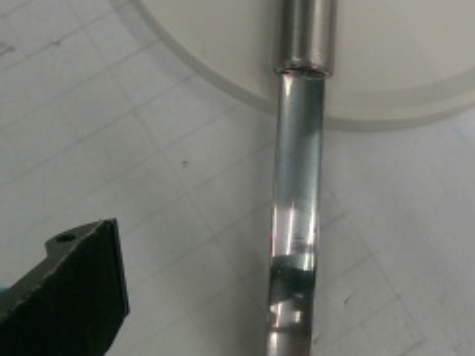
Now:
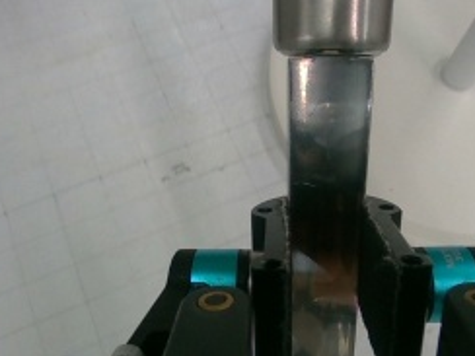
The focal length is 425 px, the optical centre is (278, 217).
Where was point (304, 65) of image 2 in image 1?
moved
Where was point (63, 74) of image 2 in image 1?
out of view
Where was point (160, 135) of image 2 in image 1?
out of view
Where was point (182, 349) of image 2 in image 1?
on the gripper
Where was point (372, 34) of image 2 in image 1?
moved
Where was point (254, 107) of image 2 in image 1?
out of view
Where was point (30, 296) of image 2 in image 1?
out of view
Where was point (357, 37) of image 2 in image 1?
moved
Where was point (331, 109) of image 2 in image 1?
moved
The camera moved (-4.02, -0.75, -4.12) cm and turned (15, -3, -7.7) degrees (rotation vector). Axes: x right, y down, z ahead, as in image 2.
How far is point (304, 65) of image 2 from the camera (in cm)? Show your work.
Same point in image 1: it moved, so can't triangulate
Depth ~ 7.8 cm
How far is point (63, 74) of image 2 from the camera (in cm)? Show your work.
Same point in image 1: out of view, so can't triangulate
Depth ~ 23.6 cm
